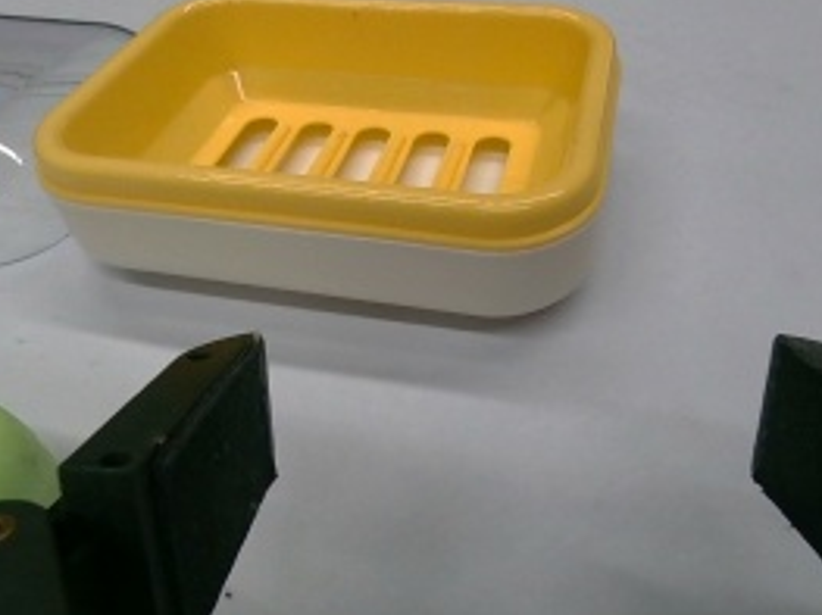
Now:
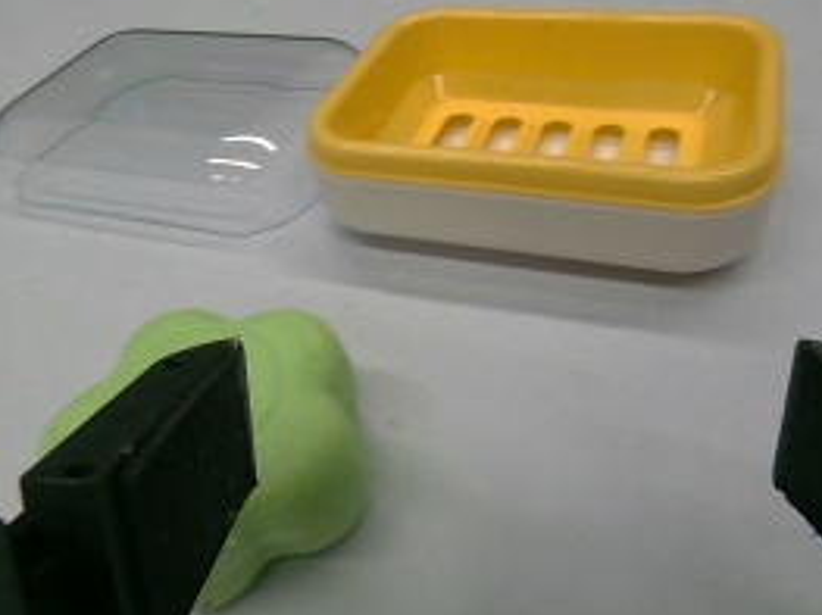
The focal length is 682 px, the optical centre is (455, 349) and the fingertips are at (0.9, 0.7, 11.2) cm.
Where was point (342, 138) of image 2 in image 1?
[84, 156]
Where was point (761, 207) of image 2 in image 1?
[581, 239]
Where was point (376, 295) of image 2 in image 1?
[134, 347]
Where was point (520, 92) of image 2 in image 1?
[332, 92]
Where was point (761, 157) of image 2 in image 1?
[579, 180]
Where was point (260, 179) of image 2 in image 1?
[5, 197]
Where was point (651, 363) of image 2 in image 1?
[459, 432]
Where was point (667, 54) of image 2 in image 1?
[494, 51]
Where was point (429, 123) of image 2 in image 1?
[225, 128]
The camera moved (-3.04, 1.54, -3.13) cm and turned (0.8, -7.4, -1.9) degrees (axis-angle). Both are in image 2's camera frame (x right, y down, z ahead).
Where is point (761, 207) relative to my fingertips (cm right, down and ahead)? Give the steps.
Same point in image 1: (581, 239)
Lens distortion: small
With the camera's turn undone = (581, 239) rotated by (-0.8, 7.4, 1.9) degrees = (678, 251)
Shift in x = 678 − 761 = -83 px
Pixels from centre = 678 − 455 = 223 px
Depth = (focal length × move right − pixels from centre × move ahead) / shift = (682 × (-3.04) − 223 × (-3.13)) / (-83) = (-2073.28 − (-697.99)) / (-83) = -1375.29 / (-83) = 16.6 cm
Right of the camera = (x − centre x) × depth / focal length = (761 − 455) × 16.6 / 682 = 7.4 cm
Down from the camera = (y − centre y) × depth / focal length = (207 − 349) × 16.6 / 682 = -3.5 cm
Offset = (right, down, depth) − fingertips = (7.4, -3.5, 16.6) − (0.9, 0.7, 11.2) = (6.5, -4.2, 5.4) cm
Would closing now pinch that exact spot? no
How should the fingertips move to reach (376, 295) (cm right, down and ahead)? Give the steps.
Same point in image 1: (134, 347)
Lens distortion: small
With the camera's turn undone = (134, 347) rotated by (-0.8, 7.4, 1.9) degrees = (236, 348)
Shift in x = 236 − 376 = -140 px
Pixels from centre = 236 − 455 = -219 px
Depth = (focal length × move right − pixels from centre × move ahead) / shift = (682 × (-3.04) − (-219) × (-3.13)) / (-140) = (-2073.28 − 685.47) / (-140) = -2758.75 / (-140) = 19.7 cm
Right of the camera = (x − centre x) × depth / focal length = (376 − 455) × 19.7 / 682 = -2.3 cm
Down from the camera = (y − centre y) × depth / focal length = (295 − 349) × 19.7 / 682 = -1.6 cm
Offset = (right, down, depth) − fingertips = (-2.3, -1.6, 19.7) − (0.9, 0.7, 11.2) = (-3.2, -2.3, 8.5) cm
Would closing now pinch that exact spot? no
